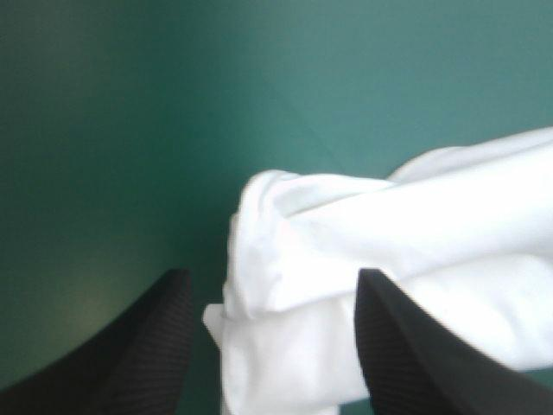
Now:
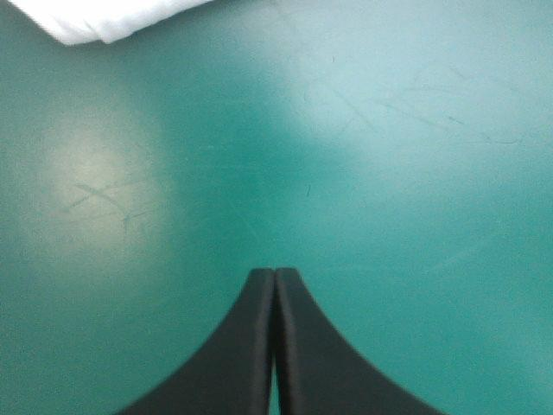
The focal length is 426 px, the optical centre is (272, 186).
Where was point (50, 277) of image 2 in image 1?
out of view
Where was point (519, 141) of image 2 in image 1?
out of view
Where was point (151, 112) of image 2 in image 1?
out of view
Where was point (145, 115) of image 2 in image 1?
out of view
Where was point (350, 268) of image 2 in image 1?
out of view
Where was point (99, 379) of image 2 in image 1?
out of view
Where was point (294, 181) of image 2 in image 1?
out of view
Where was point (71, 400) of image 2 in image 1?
out of view
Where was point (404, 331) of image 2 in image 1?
out of view
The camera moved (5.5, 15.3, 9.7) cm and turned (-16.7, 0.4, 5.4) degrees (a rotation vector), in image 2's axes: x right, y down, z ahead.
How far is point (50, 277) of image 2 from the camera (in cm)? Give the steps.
Match in image 1: out of view, so can't triangulate
Estimated depth ≈ 21.0 cm
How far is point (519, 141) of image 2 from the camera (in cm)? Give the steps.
Match in image 1: out of view, so can't triangulate
Estimated depth ≈ 19.8 cm
